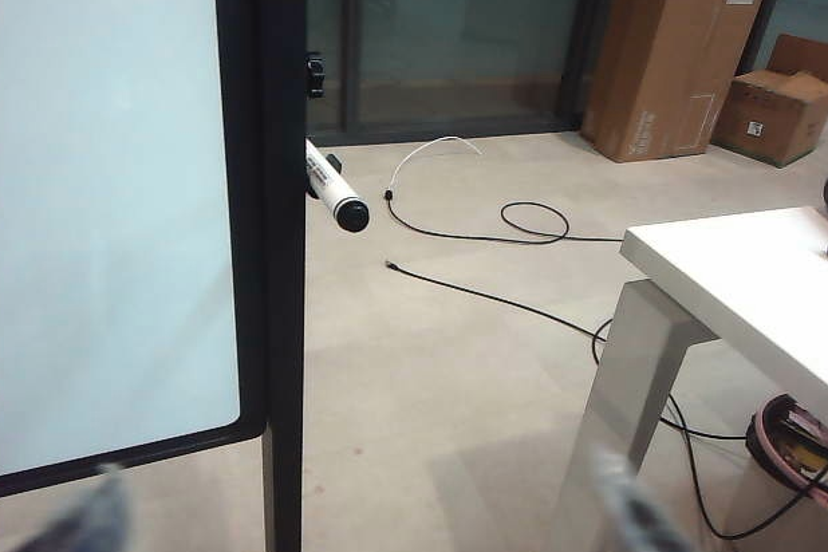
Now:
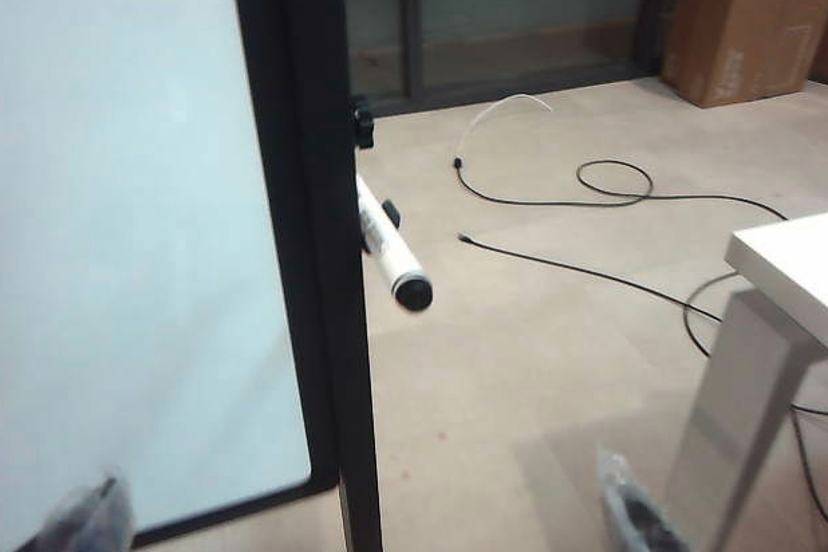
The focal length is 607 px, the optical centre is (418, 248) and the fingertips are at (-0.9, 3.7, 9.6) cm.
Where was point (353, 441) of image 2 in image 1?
[282, 383]
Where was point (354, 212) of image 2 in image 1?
[302, 149]
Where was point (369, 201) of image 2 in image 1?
[314, 152]
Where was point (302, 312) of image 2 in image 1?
[245, 237]
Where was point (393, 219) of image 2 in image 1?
[335, 166]
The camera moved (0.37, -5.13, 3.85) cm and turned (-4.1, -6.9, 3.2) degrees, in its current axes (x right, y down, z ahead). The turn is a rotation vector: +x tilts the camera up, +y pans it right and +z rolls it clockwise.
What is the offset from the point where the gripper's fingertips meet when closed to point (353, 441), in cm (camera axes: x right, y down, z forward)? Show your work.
Same point in image 1: (282, 383)
Lens distortion: small
With the camera's turn undone = (282, 383) rotated by (4.1, 6.9, -3.2) degrees = (365, 341)
Disparity in y = 341 - 441 = -100 px
Pixels from centre = 341 - 248 = 93 px
Depth = (focal length * move down - pixels from centre * move ahead) / disparity = (607 * (-5.13) - 93 * 3.85) / (-100) = (-3113.91 - 358.05) / (-100) = -3471.96 / (-100) = 34.7 cm
Right of the camera = (x - centre x) * depth / focal length = (353 - 418) * 34.7 / 607 = -3.7 cm
Down from the camera = (y - centre y) * depth / focal length = (441 - 248) * 34.7 / 607 = 11.0 cm
From the fingertips = (right, down, depth) - fingertips = (-3.7, 11.0, 34.7) - (-0.9, 3.7, 9.6) = (-2.8, 7.3, 25.1) cm
Would closing now pinch that exact spot? no
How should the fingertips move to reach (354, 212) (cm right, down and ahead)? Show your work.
Same point in image 1: (302, 149)
Lens distortion: small
With the camera's turn undone = (302, 149) rotated by (4.1, 6.9, -3.2) degrees = (369, 110)
Disparity in y = 110 - 212 = -102 px
Pixels from centre = 110 - 248 = -138 px
Depth = (focal length * move down - pixels from centre * move ahead) / disparity = (607 * (-5.13) - (-138) * 3.85) / (-102) = (-3113.91 - (-531.3)) / (-102) = -2582.61 / (-102) = 25.3 cm
Right of the camera = (x - centre x) * depth / focal length = (354 - 418) * 25.3 / 607 = -2.7 cm
Down from the camera = (y - centre y) * depth / focal length = (212 - 248) * 25.3 / 607 = -1.5 cm
From the fingertips = (right, down, depth) - fingertips = (-2.7, -1.5, 25.3) - (-0.9, 3.7, 9.6) = (-1.8, -5.2, 15.7) cm
Would closing now pinch that exact spot? no
